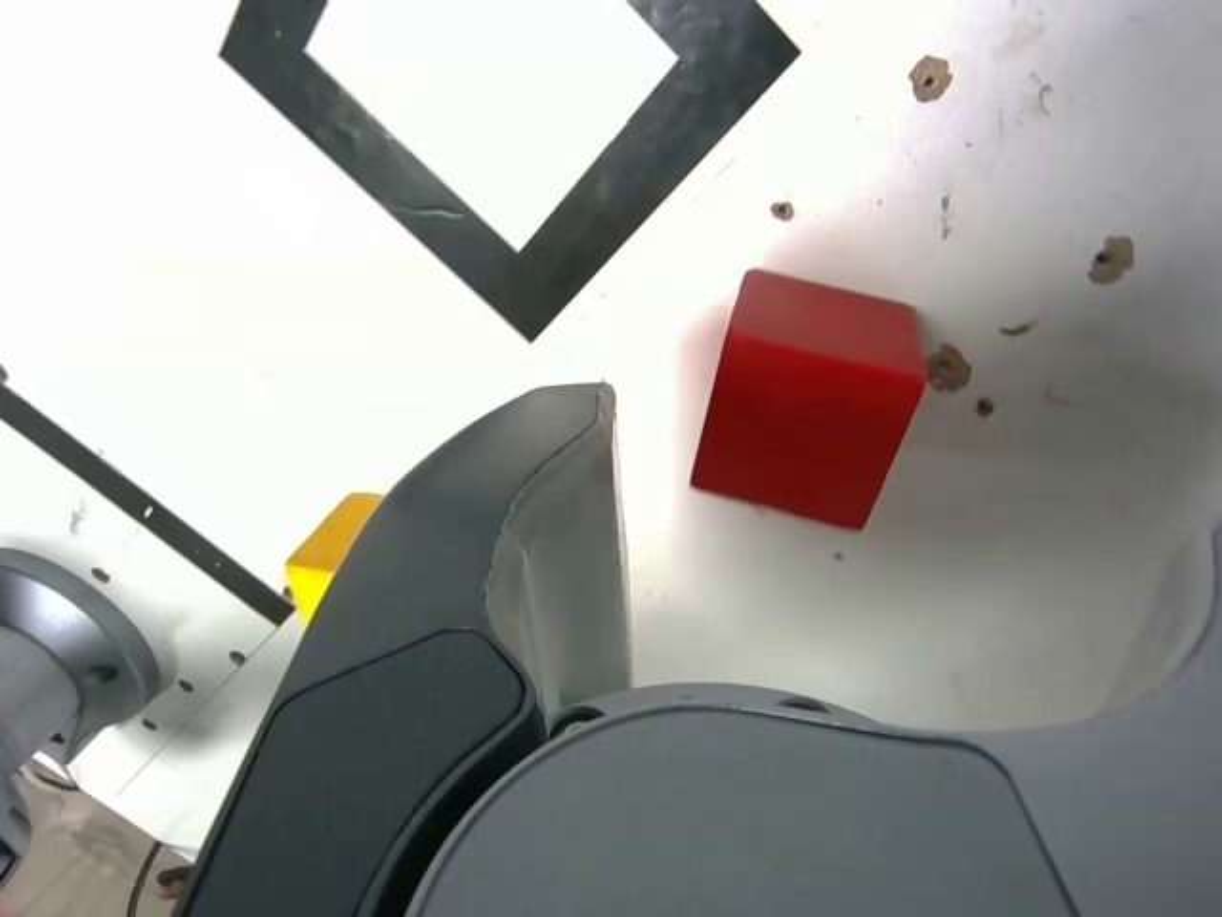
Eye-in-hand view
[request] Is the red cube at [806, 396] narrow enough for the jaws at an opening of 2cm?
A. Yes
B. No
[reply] B
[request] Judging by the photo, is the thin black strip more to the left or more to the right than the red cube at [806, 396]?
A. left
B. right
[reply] A
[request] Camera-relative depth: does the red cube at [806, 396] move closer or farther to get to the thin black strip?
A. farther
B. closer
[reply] A
